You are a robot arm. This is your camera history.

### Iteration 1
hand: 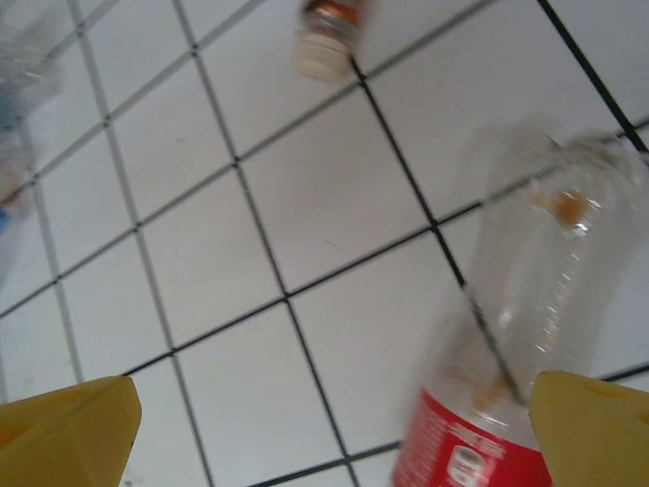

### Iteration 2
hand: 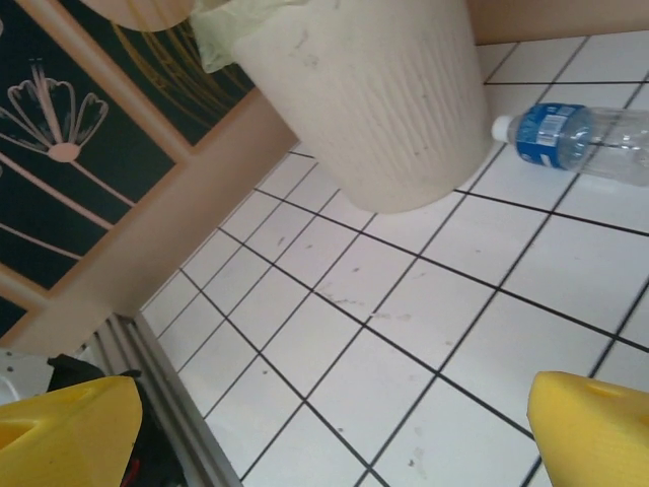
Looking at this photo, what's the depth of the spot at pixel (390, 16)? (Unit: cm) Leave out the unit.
32.6
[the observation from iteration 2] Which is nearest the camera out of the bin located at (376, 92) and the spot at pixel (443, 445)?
spot at pixel (443, 445)
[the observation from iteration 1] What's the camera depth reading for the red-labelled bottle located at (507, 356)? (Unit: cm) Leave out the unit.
19.9
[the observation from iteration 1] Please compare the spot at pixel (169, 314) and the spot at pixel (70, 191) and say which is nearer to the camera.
spot at pixel (169, 314)
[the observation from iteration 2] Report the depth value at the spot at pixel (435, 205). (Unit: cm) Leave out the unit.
48.8
